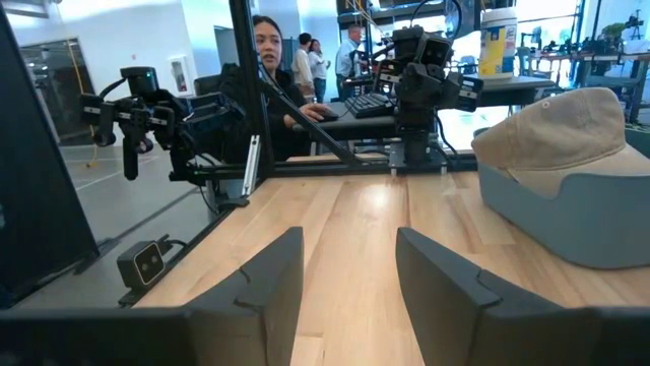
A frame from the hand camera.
How far does the tan hat sit from the gripper fingertips?
40 cm
